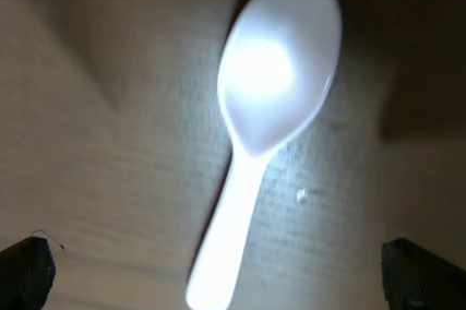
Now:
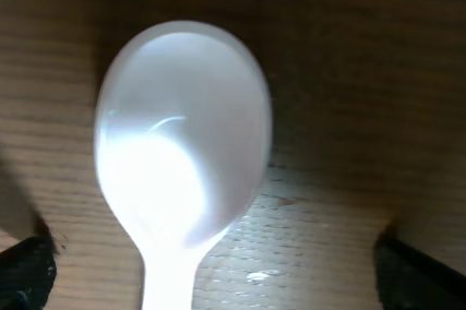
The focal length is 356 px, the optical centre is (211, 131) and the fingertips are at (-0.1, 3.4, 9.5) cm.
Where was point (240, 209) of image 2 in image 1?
[306, 122]
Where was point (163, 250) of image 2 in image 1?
[245, 148]
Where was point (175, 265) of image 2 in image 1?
[250, 167]
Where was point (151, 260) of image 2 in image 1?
[236, 158]
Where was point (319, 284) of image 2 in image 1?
[351, 208]
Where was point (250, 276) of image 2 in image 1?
[299, 194]
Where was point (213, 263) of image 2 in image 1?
[274, 176]
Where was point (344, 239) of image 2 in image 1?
[375, 167]
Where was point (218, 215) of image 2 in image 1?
[291, 125]
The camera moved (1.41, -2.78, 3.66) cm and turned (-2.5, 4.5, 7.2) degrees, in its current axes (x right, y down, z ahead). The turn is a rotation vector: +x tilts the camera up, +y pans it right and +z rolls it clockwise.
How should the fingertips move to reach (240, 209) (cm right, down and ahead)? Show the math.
Match in image 1: (306, 122)
Lens distortion: small
Without the rotation = (306, 122) rotated by (2.5, -4.5, -7.2) degrees = (274, 97)
Disparity in y = 97 − 209 = -112 px
Pixels from centre = 97 − 131 = -34 px
Depth = (focal length × move down − pixels from centre × move ahead) / disparity = (356 × (-2.78) − (-34) × 3.66) / (-112) = (-989.68 − (-124.44)) / (-112) = -865.24 / (-112) = 7.7 cm
Right of the camera = (x − centre x) × depth / focal length = (240 − 211) × 7.7 / 356 = 0.6 cm
Down from the camera = (y − centre y) × depth / focal length = (209 − 131) × 7.7 / 356 = 1.7 cm
Offset = (right, down, depth) − fingertips = (0.6, 1.7, 7.7) − (-0.1, 3.4, 9.5) = (0.7, -1.7, -1.8) cm
If I closed now, would that point be between the fingertips? no
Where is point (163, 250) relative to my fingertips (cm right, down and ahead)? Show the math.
Match in image 1: (245, 148)
Lens distortion: small
Without the rotation = (245, 148) rotated by (2.5, -4.5, -7.2) degrees = (218, 130)
Disparity in y = 130 − 250 = -120 px
Pixels from centre = 130 − 131 = -1 px
Depth = (focal length × move down − pixels from centre × move ahead) / disparity = (356 × (-2.78) − (-1) × 3.66) / (-120) = (-989.68 − (-3.66)) / (-120) = -986.02 / (-120) = 8.2 cm
Right of the camera = (x − centre x) × depth / focal length = (163 − 211) × 8.2 / 356 = -1.1 cm
Down from the camera = (y − centre y) × depth / focal length = (250 − 131) × 8.2 / 356 = 2.7 cm
Offset = (right, down, depth) − fingertips = (-1.1, 2.7, 8.2) − (-0.1, 3.4, 9.5) = (-1.0, -0.7, -1.3) cm
If I closed now, would that point be between the fingertips? maybe
